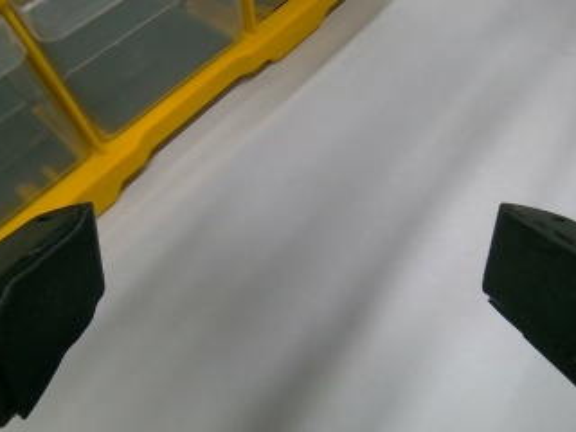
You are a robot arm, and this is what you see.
[request] From the camera, how far is the spot at pixel [447, 276] (cm)?
[reply] 18.7 cm
[request] What's the depth of the spot at pixel [396, 254] in this frame (cm)?
[reply] 19.3 cm
[request] In this photo, does the spot at pixel [510, 18] lie less than 20 cm from the point the shot was taken from?
[reply] no
